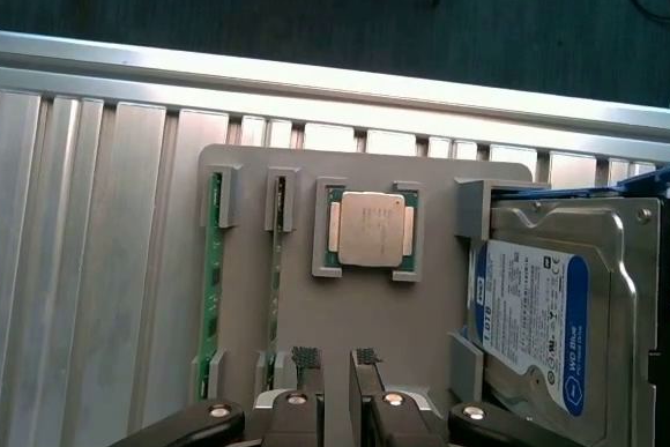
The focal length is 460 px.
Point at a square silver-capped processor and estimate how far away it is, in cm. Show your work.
Pixel: (373, 215)
Opposite edges: (369, 266), (373, 193)
Apparent span = √((373 − 369)² + (266 − 193)²) = 73 px
Physical span ≈ 4.2 cm
Depth = focal length × physical span / apparent span = 460 × 4.2 / 73 = 26.5 cm
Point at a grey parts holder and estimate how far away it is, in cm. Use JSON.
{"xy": [355, 310], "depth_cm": 27.7}
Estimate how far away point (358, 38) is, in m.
1.143
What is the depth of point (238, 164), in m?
0.281
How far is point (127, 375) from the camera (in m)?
0.278
